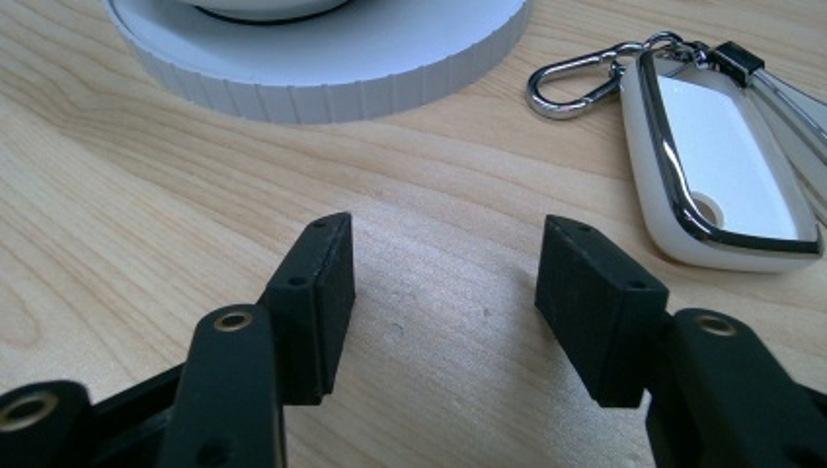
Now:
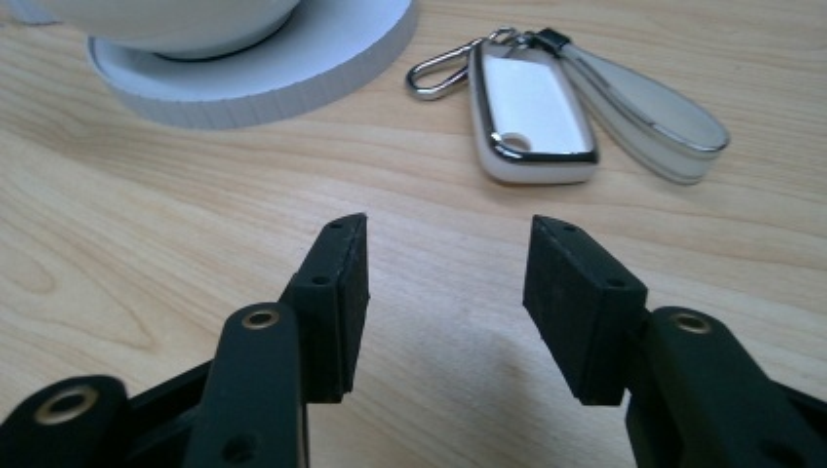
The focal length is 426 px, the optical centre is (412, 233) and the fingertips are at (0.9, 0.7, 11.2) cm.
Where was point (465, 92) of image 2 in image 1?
[607, 116]
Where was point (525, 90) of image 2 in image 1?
[706, 130]
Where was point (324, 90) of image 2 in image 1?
[422, 87]
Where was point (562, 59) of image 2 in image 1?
[750, 89]
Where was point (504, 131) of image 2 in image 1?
[690, 189]
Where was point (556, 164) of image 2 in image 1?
[761, 252]
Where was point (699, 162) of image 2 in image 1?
out of view
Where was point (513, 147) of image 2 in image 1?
[703, 217]
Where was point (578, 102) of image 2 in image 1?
[784, 159]
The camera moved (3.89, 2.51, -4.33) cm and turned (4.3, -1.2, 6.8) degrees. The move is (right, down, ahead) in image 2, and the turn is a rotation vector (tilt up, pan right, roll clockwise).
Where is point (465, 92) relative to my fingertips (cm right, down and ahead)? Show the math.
Same point in image 1: (607, 116)
Lens distortion: small
Corrected for the turn = (607, 116) rotated by (-4.3, 1.2, -6.8) degrees = (601, 126)
Parallax in x = 601 - 465 = 136 px
Pixels from centre = 601 - 412 = 189 px
Depth = (focal length * move right - pixels from centre * move ahead) / parallax = (426 * 3.89 - 189 * (-4.33)) / 136 = (1657.14 - (-818.37)) / 136 = 2475.51 / 136 = 18.2 cm
Right of the camera = (x - centre x) * depth / focal length = (465 - 412) * 18.2 / 426 = 2.3 cm
Down from the camera = (y - centre y) * depth / focal length = (92 - 233) * 18.2 / 426 = -6.0 cm
Offset = (right, down, depth) - fingertips = (2.3, -6.0, 18.2) - (0.9, 0.7, 11.2) = (1.4, -6.7, 7.0) cm
Between the fingers? no
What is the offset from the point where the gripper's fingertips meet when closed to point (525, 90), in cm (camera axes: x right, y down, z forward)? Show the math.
Same point in image 1: (706, 130)
Lens distortion: small
Corrected for the turn = (706, 130) rotated by (-4.3, 1.2, -6.8) degrees = (701, 128)
Parallax in x = 701 - 525 = 176 px
Pixels from centre = 701 - 412 = 289 px
Depth = (focal length * move right - pixels from centre * move ahead) / parallax = (426 * 3.89 - 289 * (-4.33)) / 176 = (1657.14 - (-1251.37)) / 176 = 2908.51 / 176 = 16.5 cm
Right of the camera = (x - centre x) * depth / focal length = (525 - 412) * 16.5 / 426 = 4.4 cm
Down from the camera = (y - centre y) * depth / focal length = (90 - 233) * 16.5 / 426 = -5.5 cm
Offset = (right, down, depth) - fingertips = (4.4, -5.5, 16.5) - (0.9, 0.7, 11.2) = (3.5, -6.2, 5.3) cm
Between the fingers? no
